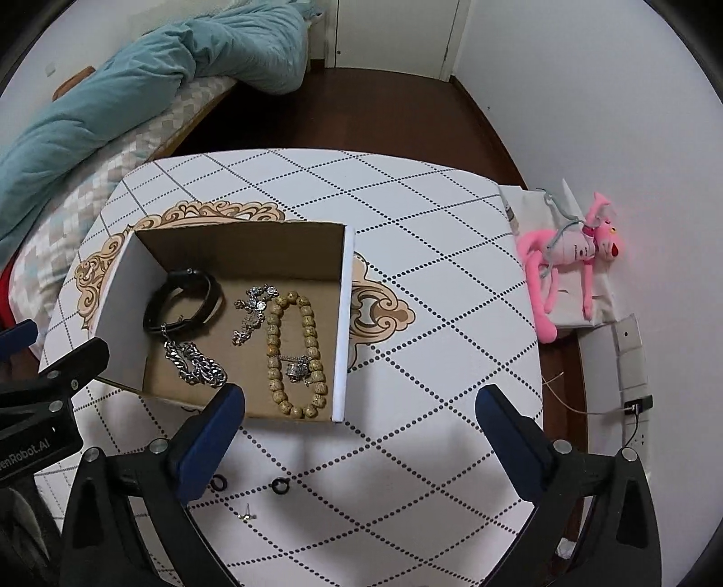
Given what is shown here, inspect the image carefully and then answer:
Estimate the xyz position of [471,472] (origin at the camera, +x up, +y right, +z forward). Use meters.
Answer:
(-0.128, 0.087, 0.177)

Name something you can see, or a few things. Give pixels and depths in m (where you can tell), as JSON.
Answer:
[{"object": "open cardboard box", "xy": [342, 325], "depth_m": 0.144}, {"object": "pink plush toy", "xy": [575, 247], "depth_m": 0.520}, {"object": "table", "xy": [407, 216], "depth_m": 0.273}, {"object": "silver chain", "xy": [197, 361]}, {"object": "black band", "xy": [183, 305]}, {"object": "tan bead bracelet", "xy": [292, 356]}]

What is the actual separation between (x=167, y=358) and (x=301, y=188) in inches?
8.57

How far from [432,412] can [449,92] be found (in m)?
2.079

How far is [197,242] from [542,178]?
107.1 centimetres

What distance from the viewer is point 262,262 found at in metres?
0.207

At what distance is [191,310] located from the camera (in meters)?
0.211

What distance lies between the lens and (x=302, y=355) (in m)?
0.204

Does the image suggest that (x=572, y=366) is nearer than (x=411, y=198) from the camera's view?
No

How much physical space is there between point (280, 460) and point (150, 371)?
135mm

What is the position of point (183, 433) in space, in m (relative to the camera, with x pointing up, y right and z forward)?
(-0.039, -0.055, 0.067)

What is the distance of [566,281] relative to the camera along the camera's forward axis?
572 millimetres

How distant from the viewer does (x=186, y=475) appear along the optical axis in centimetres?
5.6

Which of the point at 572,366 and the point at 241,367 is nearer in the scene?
the point at 241,367

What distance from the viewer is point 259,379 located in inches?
7.65

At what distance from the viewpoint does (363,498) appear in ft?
0.544

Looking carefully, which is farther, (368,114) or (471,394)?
(368,114)

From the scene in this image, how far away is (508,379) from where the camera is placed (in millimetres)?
209
